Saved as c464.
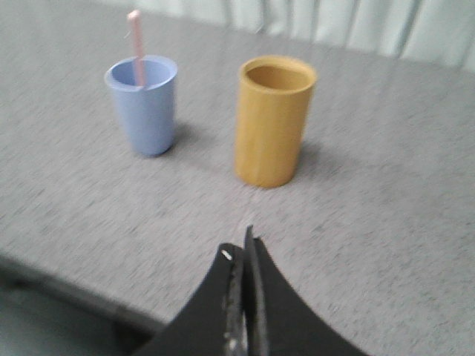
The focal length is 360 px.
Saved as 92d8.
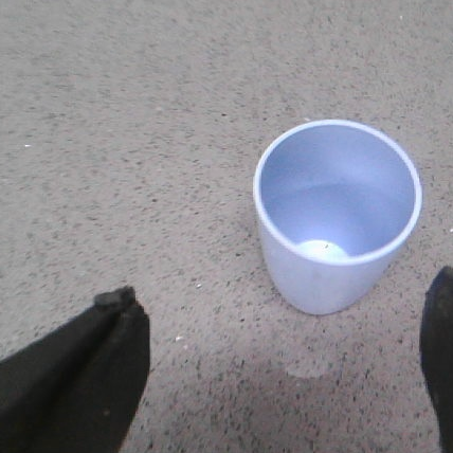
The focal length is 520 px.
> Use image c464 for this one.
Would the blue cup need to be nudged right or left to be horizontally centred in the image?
right
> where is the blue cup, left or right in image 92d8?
right
